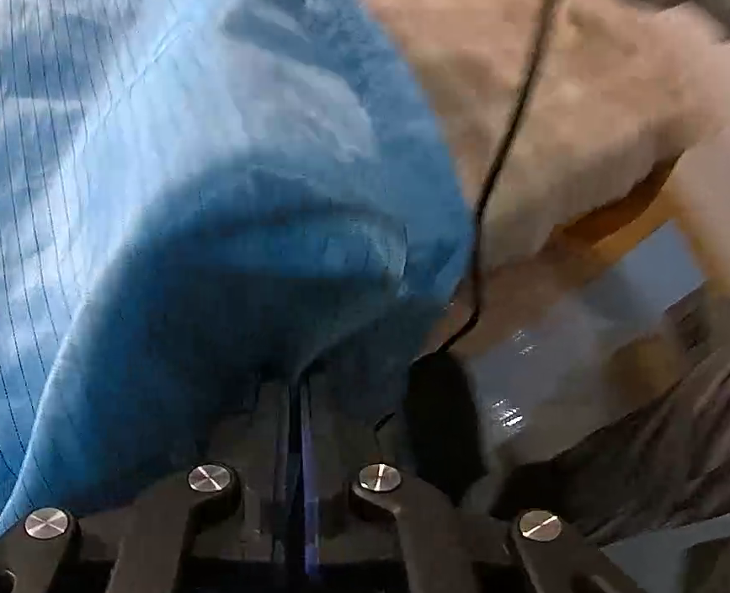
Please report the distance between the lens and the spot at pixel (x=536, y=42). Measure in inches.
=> approx. 11.3 inches
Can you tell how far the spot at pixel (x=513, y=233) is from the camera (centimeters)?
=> approx. 21.5 centimeters
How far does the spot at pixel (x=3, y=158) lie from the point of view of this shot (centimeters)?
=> approx. 12.2 centimeters
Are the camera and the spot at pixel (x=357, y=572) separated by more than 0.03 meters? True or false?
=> true
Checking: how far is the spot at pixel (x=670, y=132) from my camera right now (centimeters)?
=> approx. 34.8 centimeters
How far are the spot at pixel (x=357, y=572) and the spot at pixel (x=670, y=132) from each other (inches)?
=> approx. 16.1 inches
